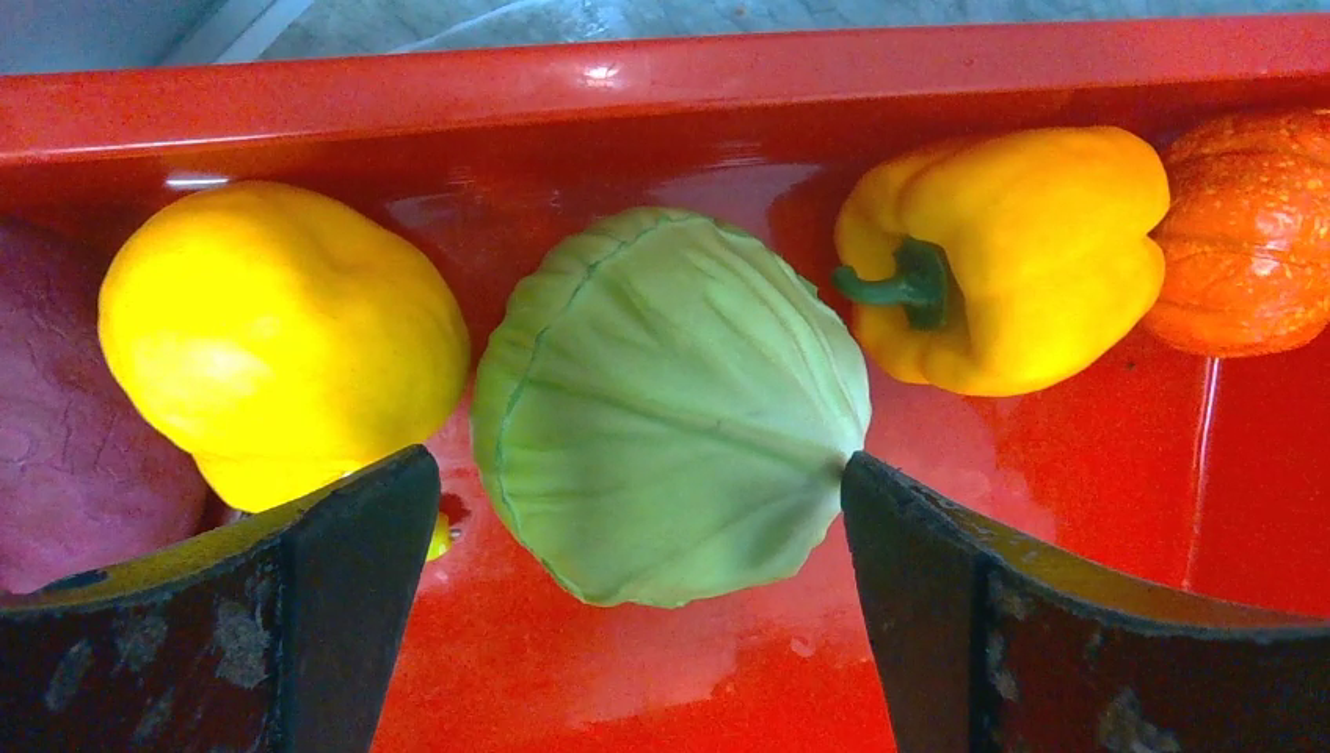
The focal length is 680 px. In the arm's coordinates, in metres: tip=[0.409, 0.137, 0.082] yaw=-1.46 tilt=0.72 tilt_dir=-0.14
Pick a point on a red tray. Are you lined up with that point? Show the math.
Red tray: pixel (626, 79)
Spot straight below the gripper: (635, 460)
Gap right in the image ≈ -0.004 m
Gap up in the image ≈ 0.077 m
Image right, in the arm's axes = (cos(yaw), sin(yaw)) = (cos(-1.46), sin(-1.46)) = (0.111, -0.994)
Image up, in the arm's axes = (-sin(yaw), cos(yaw)) = (0.994, 0.111)
Move = gap right * image right + gap up * image up = -0.004 * (0.111, -0.994) + 0.077 * (0.994, 0.111) = (0.076, 0.013) m
New position = tip + move = (0.409, 0.137) + (0.076, 0.013) = (0.485, 0.150) m
Distance to move = sqrt(0.076^2 + 0.013^2) = 0.077 m
Lined up (within 0.02 m)? 0.077 >= 0.02, so no
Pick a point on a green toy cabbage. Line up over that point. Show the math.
Green toy cabbage: pixel (673, 392)
Spot straight below the gripper: (635, 460)
Gap right in the image ≈ 0.005 m
Gap up in the image ≈ 0.018 m
Image right, in the arm's axes = (cos(yaw), sin(yaw)) = (cos(-1.46), sin(-1.46)) = (0.111, -0.994)
Image up, in the arm's axes = (-sin(yaw), cos(yaw)) = (0.994, 0.111)
Move = gap right * image right + gap up * image up = 0.005 * (0.111, -0.994) + 0.018 * (0.994, 0.111) = (0.018, -0.003) m
New position = tip + move = (0.409, 0.137) + (0.018, -0.003) = (0.427, 0.134) m
Distance to move = sqrt(0.018^2 + (-0.003)^2) = 0.018 m
Lined up already (within 0.02 m)? 0.018 < 0.02, so yes
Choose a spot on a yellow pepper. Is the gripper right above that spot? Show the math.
Yellow pepper: pixel (1004, 259)
Spot straight below the gripper: (635, 460)
Gap right in the image ≈ 0.087 m
Gap up in the image ≈ 0.045 m
Image right, in the arm's axes = (cos(yaw), sin(yaw)) = (cos(-1.46), sin(-1.46)) = (0.111, -0.994)
Image up, in the arm's axes = (-sin(yaw), cos(yaw)) = (0.994, 0.111)
Move = gap right * image right + gap up * image up = 0.087 * (0.111, -0.994) + 0.045 * (0.994, 0.111) = (0.054, -0.081) m
New position = tip + move = (0.409, 0.137) + (0.054, -0.081) = (0.463, 0.056) m
Distance to move = sqrt(0.054^2 + (-0.081)^2) = 0.097 m
Lined up (within 0.02 m)? 0.097 >= 0.02, so no
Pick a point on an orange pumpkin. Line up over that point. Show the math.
Orange pumpkin: pixel (1247, 236)
Spot straight below the gripper: (635, 460)
Gap right in the image ≈ 0.173 m
Gap up in the image ≈ 0.051 m
Image right, in the arm's axes = (cos(yaw), sin(yaw)) = (cos(-1.46), sin(-1.46)) = (0.111, -0.994)
Image up, in the arm's axes = (-sin(yaw), cos(yaw)) = (0.994, 0.111)
Move = gap right * image right + gap up * image up = 0.173 * (0.111, -0.994) + 0.051 * (0.994, 0.111) = (0.070, -0.166) m
New position = tip + move = (0.409, 0.137) + (0.070, -0.166) = (0.479, -0.029) m
Distance to move = sqrt(0.070^2 + (-0.166)^2) = 0.180 m
Lined up already (within 0.02 m)? 0.180 >= 0.02, so no
